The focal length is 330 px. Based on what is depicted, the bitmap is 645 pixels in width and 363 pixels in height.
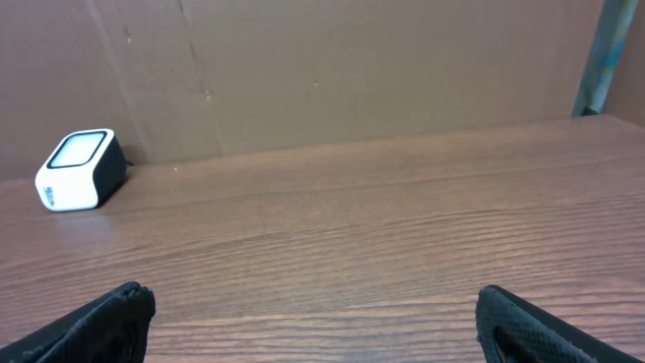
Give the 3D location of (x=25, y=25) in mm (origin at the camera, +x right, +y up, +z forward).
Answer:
(-469, 246, 513)

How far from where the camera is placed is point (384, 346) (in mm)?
260

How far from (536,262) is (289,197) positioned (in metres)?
0.302

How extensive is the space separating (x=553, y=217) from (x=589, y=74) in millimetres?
381

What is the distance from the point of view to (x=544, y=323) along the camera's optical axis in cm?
7.0

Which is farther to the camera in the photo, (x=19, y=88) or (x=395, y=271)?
(x=19, y=88)

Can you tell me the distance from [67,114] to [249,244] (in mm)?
466

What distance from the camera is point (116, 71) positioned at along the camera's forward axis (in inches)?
21.68

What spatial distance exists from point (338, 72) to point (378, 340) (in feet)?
1.428

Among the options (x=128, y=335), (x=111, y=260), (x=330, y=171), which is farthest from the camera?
(x=330, y=171)

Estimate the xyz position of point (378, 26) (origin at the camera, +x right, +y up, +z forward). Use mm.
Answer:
(91, 251, 534)

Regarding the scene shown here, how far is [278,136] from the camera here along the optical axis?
24.32 inches

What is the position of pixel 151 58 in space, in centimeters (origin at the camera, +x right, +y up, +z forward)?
(-28.4, 20.5, 54.2)

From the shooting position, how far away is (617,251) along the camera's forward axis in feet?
1.052

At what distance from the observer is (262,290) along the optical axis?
324 mm

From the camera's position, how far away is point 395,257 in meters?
0.345

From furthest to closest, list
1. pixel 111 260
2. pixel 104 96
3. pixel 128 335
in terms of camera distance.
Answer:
1. pixel 104 96
2. pixel 111 260
3. pixel 128 335

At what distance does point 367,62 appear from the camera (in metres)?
0.559

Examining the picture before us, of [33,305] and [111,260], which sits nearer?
[33,305]

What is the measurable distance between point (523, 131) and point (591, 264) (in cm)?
33.8

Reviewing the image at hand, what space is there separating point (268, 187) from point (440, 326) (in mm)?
315

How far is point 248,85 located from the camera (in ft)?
1.873

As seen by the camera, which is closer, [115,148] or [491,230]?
[491,230]
